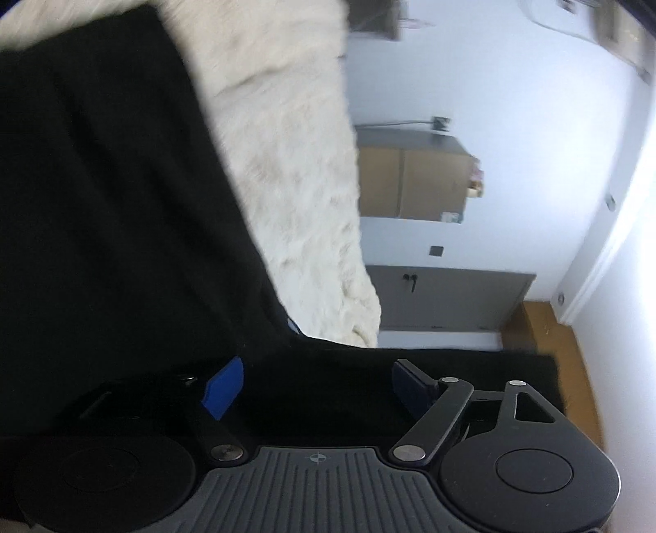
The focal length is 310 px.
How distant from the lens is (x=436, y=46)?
3.422 feet

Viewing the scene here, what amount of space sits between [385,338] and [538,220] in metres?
1.605

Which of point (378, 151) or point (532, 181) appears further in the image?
point (532, 181)

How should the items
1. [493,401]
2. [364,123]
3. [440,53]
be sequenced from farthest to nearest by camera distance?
[364,123] → [440,53] → [493,401]

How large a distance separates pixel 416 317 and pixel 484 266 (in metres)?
0.745

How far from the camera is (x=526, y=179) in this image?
1493mm

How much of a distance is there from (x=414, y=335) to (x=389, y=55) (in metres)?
2.199

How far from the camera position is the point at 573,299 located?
1.846 metres

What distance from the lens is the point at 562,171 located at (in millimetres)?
1372

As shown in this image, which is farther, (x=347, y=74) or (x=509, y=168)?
(x=509, y=168)

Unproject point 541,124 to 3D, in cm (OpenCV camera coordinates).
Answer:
(127.8, -96.4, 120.7)

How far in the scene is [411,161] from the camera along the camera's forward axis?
120.1 centimetres

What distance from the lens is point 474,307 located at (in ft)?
7.784

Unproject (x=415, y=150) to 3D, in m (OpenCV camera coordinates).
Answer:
(0.422, -0.614, 1.180)

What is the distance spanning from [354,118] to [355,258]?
107.4 centimetres

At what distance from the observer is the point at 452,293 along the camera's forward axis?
2284 millimetres

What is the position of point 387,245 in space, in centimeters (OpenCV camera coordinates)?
(47.1, -31.8, 202.5)

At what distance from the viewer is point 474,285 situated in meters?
2.191

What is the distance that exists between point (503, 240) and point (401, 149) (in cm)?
117.1

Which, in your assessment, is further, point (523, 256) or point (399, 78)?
point (523, 256)

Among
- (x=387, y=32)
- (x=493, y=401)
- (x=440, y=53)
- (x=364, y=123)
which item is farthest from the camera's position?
(x=364, y=123)

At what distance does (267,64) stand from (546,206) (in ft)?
7.045

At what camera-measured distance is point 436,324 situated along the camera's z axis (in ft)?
8.406
